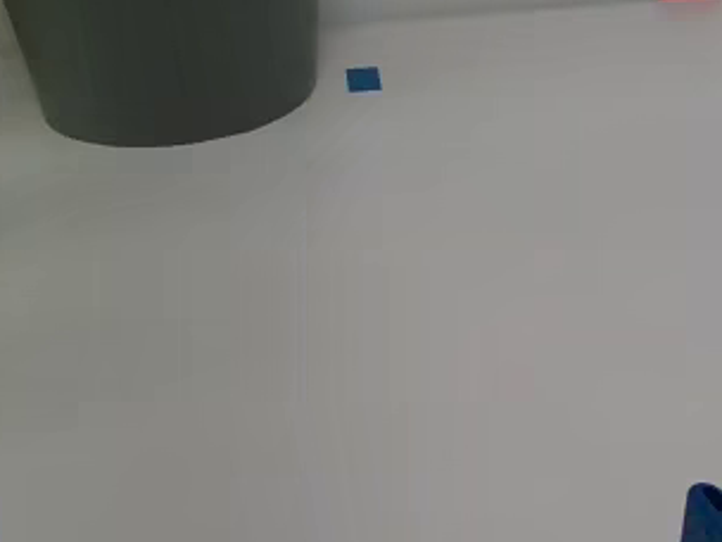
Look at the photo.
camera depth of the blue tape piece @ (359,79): 54.4 cm
